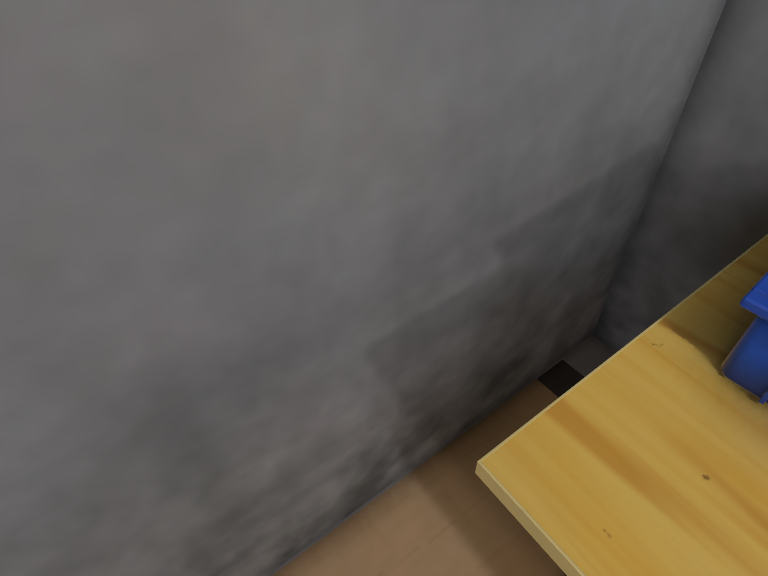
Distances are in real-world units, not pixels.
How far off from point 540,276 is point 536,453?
420 millimetres

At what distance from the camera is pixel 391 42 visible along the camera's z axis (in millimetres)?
343

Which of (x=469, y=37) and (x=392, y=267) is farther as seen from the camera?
(x=392, y=267)

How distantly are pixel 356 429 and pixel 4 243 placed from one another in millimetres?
444

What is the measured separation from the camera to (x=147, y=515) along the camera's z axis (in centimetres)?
48.1

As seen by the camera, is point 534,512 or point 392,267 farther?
point 392,267

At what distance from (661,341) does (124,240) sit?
363 mm

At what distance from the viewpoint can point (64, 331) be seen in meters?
0.321

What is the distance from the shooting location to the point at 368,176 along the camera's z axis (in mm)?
400

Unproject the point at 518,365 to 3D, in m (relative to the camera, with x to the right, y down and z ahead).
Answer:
(0.221, 0.127, 0.849)

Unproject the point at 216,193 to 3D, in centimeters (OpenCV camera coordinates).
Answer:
(-10.7, -6.0, 32.9)

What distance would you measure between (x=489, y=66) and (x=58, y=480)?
0.459 metres

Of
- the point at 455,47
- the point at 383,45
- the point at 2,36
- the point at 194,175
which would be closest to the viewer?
the point at 2,36

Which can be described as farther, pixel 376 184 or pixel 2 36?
pixel 376 184

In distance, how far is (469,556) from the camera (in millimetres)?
735

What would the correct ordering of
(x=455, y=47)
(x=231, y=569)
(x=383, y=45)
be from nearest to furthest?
(x=383, y=45) < (x=455, y=47) < (x=231, y=569)

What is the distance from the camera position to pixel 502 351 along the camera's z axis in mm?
772

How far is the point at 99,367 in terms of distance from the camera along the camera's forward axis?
0.352 metres

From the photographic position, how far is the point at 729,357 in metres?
0.336

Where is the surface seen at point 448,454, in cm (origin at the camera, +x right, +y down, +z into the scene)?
(10.5, 27.1, 84.2)

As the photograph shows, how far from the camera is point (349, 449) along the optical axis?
65.4 cm

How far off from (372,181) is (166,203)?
0.157 meters

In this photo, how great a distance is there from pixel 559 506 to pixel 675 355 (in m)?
0.145
